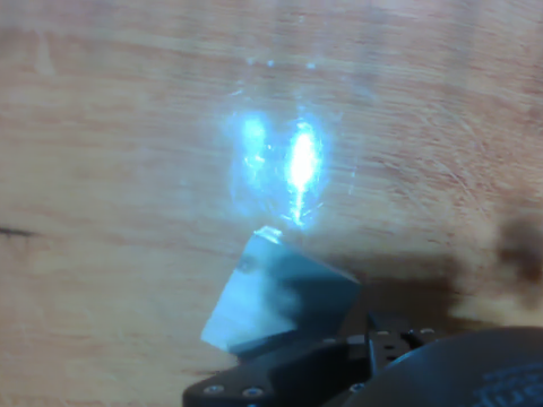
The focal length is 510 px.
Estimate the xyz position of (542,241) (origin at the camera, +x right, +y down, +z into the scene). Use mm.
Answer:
(137, 19, 254)

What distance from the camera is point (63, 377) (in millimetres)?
261

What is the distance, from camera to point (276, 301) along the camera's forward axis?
0.249 metres

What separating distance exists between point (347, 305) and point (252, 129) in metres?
0.100

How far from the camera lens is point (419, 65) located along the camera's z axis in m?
0.258

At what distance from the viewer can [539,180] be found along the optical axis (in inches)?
10.01

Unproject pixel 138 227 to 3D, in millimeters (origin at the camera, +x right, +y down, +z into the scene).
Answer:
(-67, 12, 262)

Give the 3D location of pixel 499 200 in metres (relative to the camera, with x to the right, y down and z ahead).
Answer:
(0.116, -0.001, 0.255)

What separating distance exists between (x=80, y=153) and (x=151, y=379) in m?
0.119

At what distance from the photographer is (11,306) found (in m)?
0.263

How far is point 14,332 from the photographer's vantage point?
263 mm

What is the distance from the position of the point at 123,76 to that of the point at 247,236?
0.102 m

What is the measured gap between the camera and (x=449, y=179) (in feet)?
0.840

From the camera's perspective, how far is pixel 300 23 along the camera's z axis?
261 mm

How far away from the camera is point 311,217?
25.9 centimetres

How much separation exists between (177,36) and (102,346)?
0.160m

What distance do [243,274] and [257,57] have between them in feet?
0.362

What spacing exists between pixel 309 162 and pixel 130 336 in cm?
12.5
